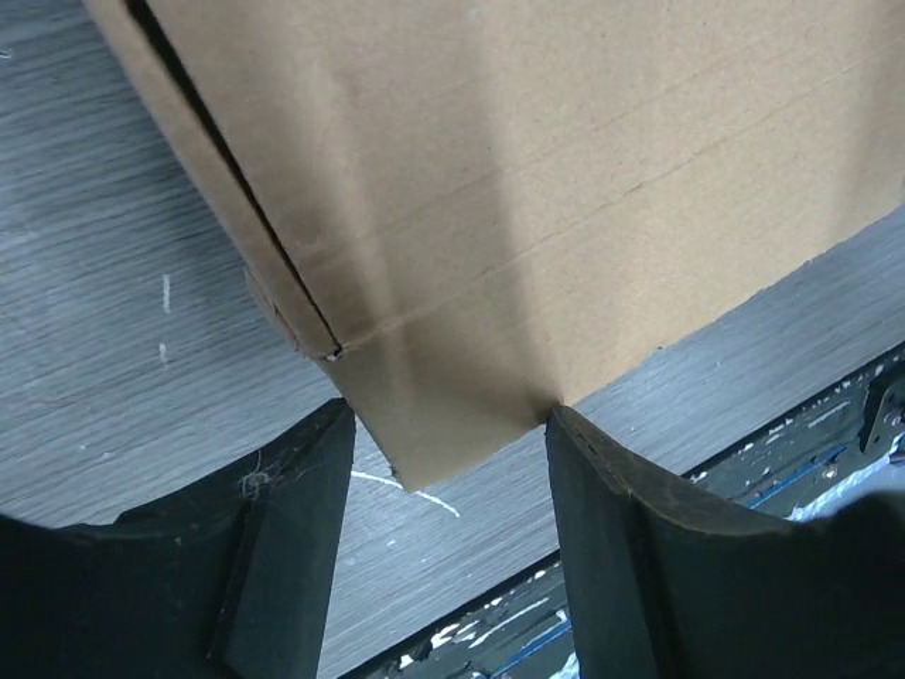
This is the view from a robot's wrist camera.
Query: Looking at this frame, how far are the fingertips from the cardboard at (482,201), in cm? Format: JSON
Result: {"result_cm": 6.5}
